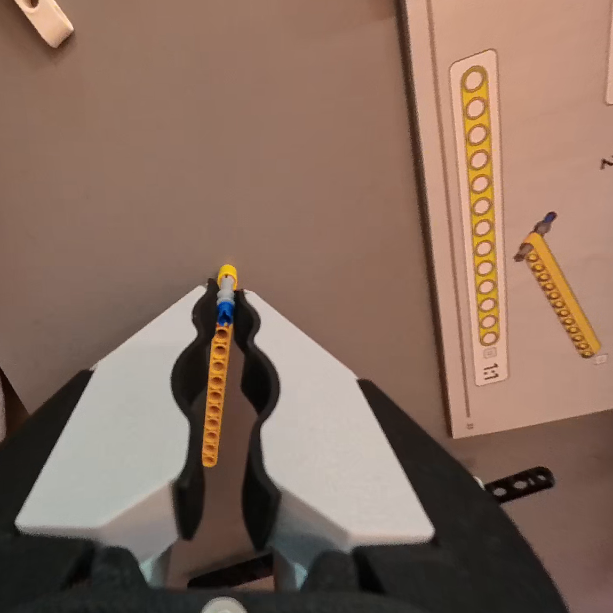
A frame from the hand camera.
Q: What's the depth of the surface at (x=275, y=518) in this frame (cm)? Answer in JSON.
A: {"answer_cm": 7.0}
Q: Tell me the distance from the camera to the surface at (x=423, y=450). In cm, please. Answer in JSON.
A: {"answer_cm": 8.1}
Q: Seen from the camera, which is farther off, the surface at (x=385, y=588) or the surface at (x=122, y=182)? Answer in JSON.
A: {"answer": "surface at (x=122, y=182)"}
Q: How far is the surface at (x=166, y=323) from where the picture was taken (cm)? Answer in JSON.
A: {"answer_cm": 10.6}
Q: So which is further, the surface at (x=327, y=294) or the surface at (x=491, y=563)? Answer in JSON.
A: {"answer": "surface at (x=327, y=294)"}
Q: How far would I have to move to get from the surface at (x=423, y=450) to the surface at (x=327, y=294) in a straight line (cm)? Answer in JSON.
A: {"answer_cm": 10.3}
